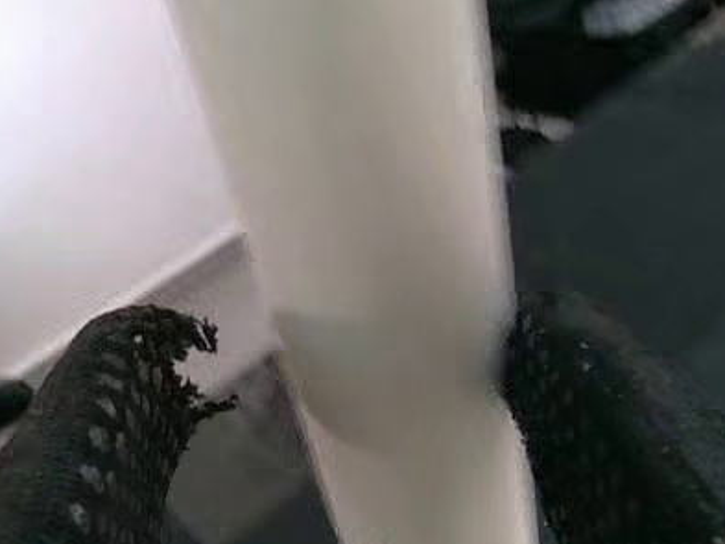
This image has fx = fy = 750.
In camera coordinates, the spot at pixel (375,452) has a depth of 9.9 cm.
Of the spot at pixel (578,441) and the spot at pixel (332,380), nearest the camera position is the spot at pixel (578,441).
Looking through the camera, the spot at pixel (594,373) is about 7.5 cm away.
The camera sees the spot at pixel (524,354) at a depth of 8.7 cm.
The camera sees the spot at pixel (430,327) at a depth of 9.0 cm.
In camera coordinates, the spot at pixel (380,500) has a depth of 10.3 cm.
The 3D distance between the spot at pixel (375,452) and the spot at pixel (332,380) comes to 1.2 cm.
